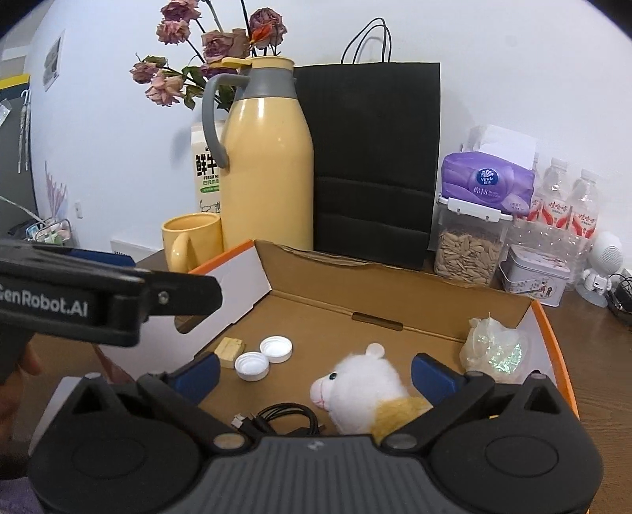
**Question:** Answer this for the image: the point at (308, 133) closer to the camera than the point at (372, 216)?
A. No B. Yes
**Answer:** B

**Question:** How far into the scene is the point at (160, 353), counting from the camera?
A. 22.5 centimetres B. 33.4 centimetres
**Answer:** A

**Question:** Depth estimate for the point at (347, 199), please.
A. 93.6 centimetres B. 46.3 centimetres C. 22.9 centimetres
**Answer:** B

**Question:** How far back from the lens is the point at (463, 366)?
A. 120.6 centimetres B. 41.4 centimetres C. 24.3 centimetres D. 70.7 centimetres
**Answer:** C

